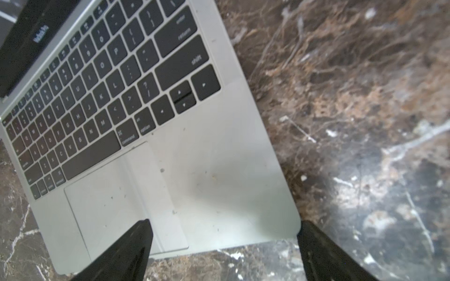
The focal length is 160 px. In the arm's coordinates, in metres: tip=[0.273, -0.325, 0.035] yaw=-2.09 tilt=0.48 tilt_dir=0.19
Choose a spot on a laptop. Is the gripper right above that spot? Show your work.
Laptop: at (133, 134)
Where the gripper would land: (229, 216)
Offset right in the picture: about -0.080 m
Offset up in the picture: about 0.052 m
Picture right, in the arm's axes = (cos(yaw), sin(yaw)) = (cos(-2.09), sin(-2.09)) = (-0.496, -0.868)
Picture up, in the arm's axes = (-sin(yaw), cos(yaw)) = (0.868, -0.496)
Move = offset right * picture right + offset up * picture up = -0.080 * (-0.496, -0.868) + 0.052 * (0.868, -0.496) = (0.085, 0.044) m
Target = tip + move = (0.273, -0.325) + (0.085, 0.044) = (0.358, -0.281) m
Distance to move = sqrt(0.085^2 + 0.044^2) = 0.096 m
Lined up (within 0.02 m)? 0.096 >= 0.02, so no
